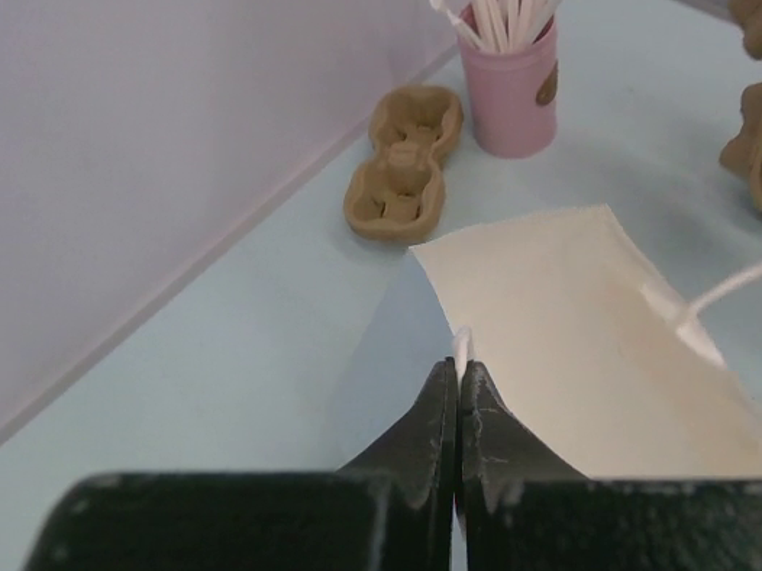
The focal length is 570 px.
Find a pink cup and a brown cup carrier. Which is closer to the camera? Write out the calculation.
Pink cup: pixel (510, 84), depth ≈ 60.0 cm
Brown cup carrier: pixel (394, 199), depth ≈ 66.8 cm
Compare the depths: 60.0 < 66.8
Closer to the camera: pink cup
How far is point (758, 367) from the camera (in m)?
0.541
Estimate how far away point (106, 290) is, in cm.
64.3
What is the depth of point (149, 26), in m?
0.520
